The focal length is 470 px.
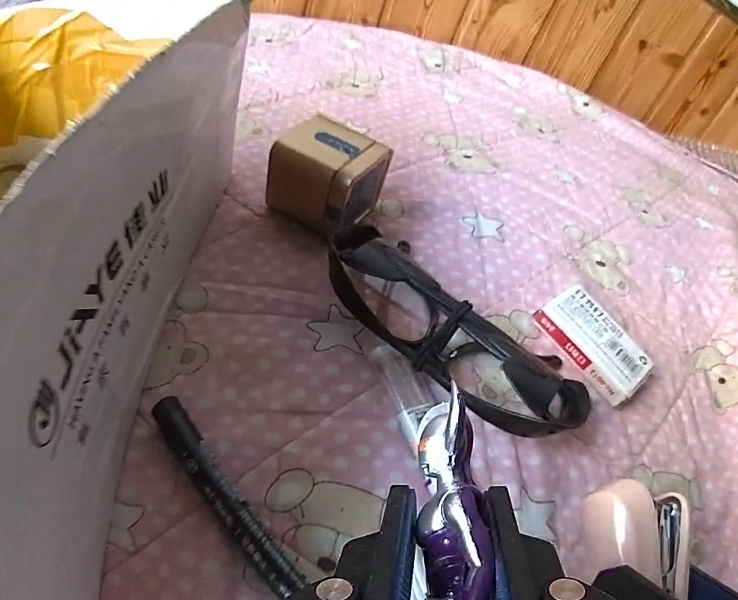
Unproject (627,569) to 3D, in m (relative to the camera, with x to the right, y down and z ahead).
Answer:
(0.085, 0.088, 0.121)

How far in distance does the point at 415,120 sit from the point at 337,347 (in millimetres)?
230

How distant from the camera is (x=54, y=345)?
4.17 inches

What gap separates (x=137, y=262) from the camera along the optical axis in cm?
15.8

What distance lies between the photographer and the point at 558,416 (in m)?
0.19

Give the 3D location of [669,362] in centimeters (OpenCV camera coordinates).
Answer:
(19.1, 3.4, 25.7)

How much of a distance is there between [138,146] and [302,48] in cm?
35.1

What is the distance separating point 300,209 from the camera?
253mm

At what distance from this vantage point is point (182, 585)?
13.6 cm

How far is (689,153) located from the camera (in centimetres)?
51.6

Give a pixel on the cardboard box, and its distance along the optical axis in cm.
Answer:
[72,332], 11.6 cm

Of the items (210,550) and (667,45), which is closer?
(210,550)

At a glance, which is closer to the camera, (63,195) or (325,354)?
(63,195)

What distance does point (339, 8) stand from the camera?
485mm

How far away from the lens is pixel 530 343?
0.24 m

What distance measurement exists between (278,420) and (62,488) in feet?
0.31

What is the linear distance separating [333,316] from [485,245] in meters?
0.11

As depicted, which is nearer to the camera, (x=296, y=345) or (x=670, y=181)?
(x=296, y=345)

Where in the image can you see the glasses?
(450,339)
